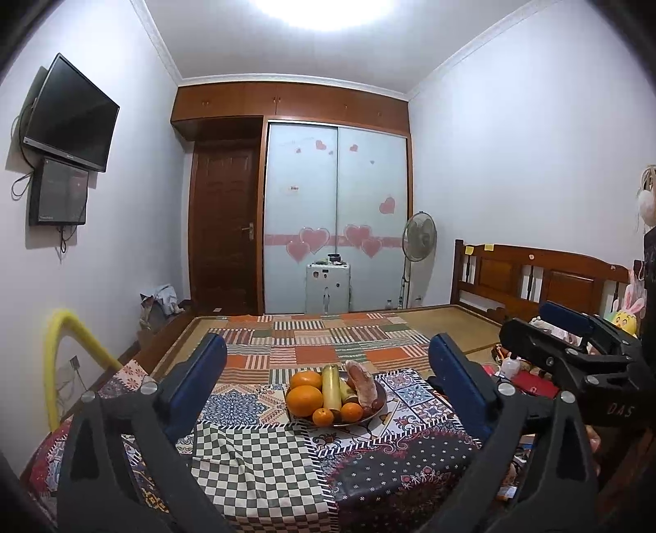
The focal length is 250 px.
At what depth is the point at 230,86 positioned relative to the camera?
1968 mm

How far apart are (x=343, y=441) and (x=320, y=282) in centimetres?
171.4

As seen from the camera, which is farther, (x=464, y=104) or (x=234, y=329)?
(x=464, y=104)

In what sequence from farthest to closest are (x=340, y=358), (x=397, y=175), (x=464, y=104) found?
(x=397, y=175), (x=464, y=104), (x=340, y=358)

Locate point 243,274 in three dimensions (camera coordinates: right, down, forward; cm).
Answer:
(-99.4, 12.1, 281.3)

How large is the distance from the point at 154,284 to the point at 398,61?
3.08m

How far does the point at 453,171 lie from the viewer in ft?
5.95

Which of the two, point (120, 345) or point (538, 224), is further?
point (120, 345)

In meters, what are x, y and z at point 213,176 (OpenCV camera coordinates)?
(-1.368, -1.041, 2.635)

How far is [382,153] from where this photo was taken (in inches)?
94.90

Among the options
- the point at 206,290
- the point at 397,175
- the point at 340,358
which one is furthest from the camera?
the point at 206,290

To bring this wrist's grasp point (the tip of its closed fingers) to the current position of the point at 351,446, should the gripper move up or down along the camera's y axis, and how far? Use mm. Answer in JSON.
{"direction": "down", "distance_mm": 255}

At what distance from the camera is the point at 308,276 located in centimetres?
205.3

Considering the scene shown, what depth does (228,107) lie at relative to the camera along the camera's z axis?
2004mm

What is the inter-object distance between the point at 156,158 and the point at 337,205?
1.82 metres

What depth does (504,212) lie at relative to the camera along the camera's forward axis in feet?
4.36

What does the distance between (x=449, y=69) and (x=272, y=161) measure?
6.271ft

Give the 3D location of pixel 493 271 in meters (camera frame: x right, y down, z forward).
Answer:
(1.095, 0.048, 1.423)

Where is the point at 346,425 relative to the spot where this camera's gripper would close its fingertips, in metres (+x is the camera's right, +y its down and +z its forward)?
(0.031, 0.249, 0.247)

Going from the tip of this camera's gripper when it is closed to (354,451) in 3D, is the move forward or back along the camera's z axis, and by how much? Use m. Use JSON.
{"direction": "forward", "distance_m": 0.182}

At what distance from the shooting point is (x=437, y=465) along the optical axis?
25.7 centimetres

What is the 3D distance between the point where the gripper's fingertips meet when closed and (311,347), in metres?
1.06

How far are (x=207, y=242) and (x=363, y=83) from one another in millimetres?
2527

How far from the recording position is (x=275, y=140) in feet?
7.21

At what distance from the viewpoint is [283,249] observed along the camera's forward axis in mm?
2333

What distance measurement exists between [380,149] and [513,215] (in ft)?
5.20
